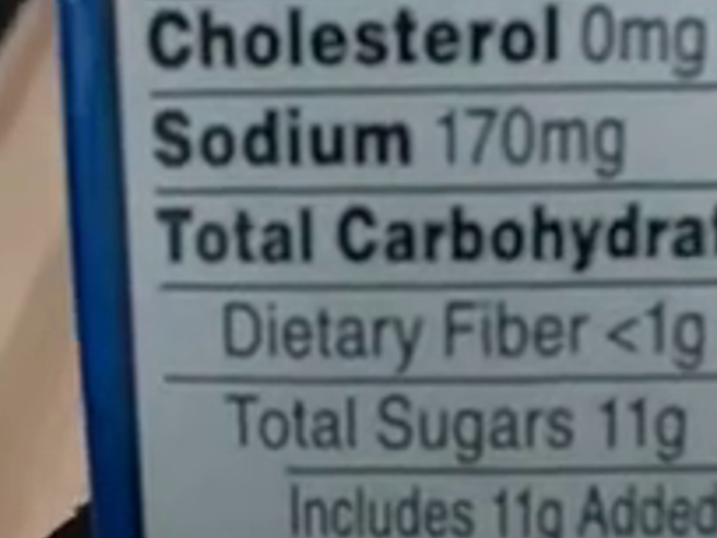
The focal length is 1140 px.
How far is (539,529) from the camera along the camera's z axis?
50 mm

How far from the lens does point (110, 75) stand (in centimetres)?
4.5

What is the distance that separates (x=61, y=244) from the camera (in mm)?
435

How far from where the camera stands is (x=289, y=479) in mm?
51

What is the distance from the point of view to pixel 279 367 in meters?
0.05

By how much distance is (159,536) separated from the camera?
0.171 feet

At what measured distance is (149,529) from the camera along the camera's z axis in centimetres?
5.2

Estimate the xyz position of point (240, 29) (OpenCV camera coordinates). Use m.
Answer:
(-0.005, -0.009, 0.045)

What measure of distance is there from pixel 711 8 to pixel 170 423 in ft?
0.10

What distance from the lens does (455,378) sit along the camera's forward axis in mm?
49

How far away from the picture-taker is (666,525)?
0.05 meters

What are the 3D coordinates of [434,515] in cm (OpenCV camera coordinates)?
(0.3, 1.1, 5.0)

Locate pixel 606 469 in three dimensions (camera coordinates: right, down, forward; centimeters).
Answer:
(1.1, 0.9, 5.0)
